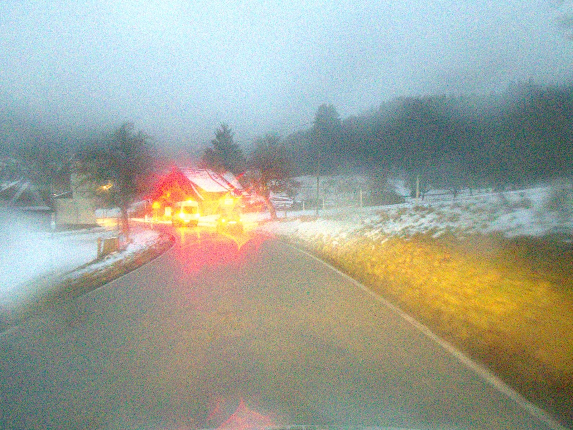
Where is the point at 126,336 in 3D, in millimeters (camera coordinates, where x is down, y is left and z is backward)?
(1457, 2011, -7283)

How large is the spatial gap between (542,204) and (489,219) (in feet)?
3.40

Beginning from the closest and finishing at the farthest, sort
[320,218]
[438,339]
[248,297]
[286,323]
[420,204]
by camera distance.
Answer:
[438,339] < [286,323] < [248,297] < [420,204] < [320,218]

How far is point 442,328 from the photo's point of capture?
7.51m

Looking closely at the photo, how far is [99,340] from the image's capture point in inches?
288

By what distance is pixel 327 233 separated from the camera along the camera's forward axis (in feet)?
80.2

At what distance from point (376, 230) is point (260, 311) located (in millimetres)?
9170

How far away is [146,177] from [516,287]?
5542 cm

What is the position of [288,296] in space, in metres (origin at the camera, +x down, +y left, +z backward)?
(1.39, -0.03, -10.43)

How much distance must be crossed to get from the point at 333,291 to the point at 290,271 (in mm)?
3613

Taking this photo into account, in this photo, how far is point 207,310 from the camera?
8.94m

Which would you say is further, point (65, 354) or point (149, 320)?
point (149, 320)

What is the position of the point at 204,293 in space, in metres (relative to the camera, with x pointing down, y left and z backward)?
(1.42, 1.57, -11.03)

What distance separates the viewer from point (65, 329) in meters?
7.84

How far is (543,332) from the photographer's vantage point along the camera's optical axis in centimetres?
590

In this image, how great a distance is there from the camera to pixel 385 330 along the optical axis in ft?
24.5

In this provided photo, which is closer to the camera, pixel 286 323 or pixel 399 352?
pixel 399 352

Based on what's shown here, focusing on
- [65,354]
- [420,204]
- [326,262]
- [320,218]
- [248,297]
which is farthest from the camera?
[320,218]

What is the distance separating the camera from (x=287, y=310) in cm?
888

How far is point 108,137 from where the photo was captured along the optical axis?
59.1m

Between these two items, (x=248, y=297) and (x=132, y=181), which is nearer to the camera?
(x=248, y=297)

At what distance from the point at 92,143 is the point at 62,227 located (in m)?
15.1

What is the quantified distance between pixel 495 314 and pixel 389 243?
716 centimetres
